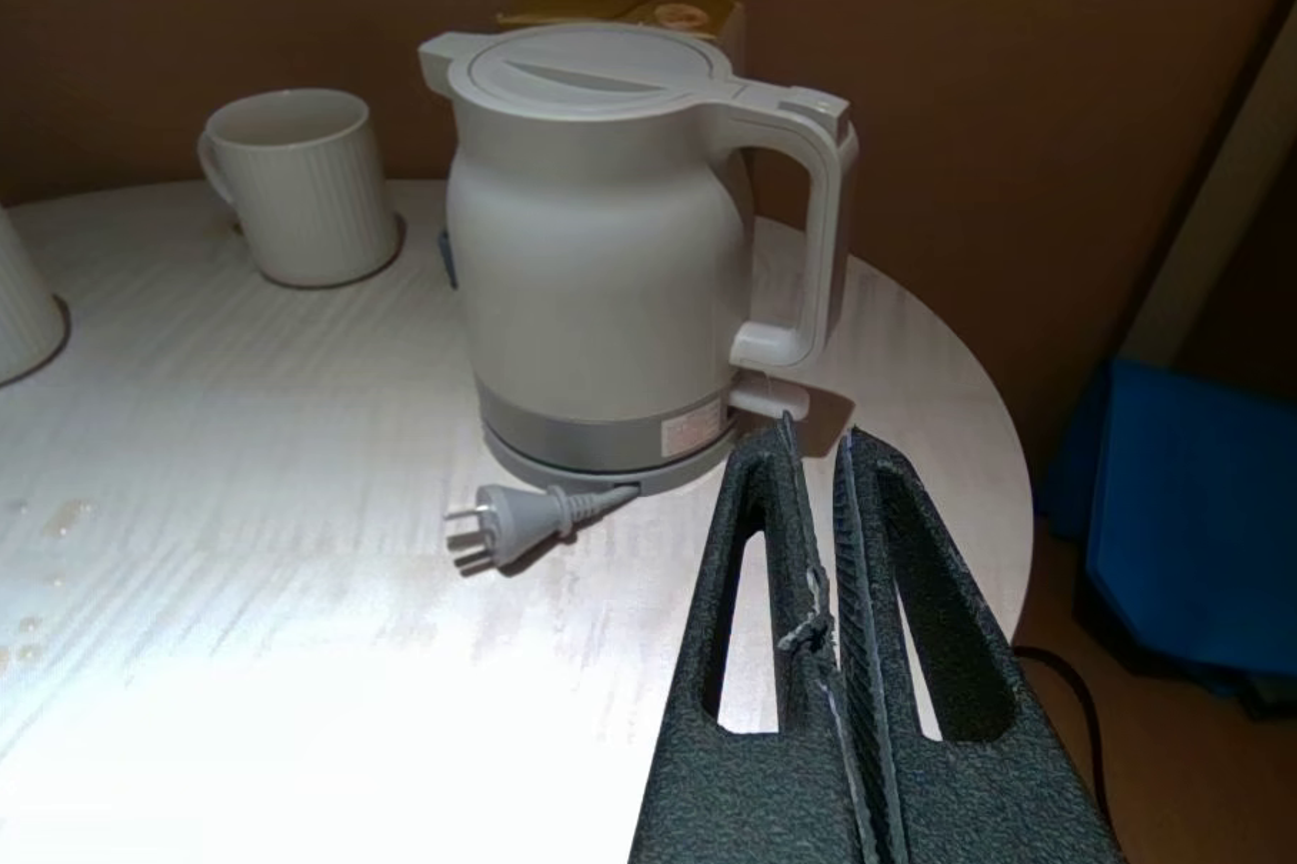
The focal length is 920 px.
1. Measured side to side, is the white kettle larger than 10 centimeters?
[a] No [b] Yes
b
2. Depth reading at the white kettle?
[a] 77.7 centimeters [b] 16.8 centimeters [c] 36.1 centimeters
c
